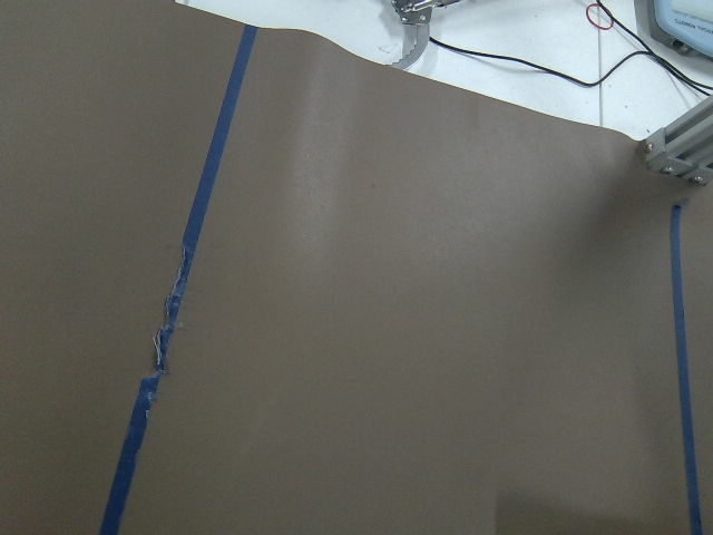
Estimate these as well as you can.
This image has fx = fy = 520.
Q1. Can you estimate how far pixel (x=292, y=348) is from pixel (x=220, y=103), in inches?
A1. 7.6

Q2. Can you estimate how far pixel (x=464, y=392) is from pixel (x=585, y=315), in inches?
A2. 4.9

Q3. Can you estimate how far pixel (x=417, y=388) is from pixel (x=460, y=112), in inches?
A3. 9.4

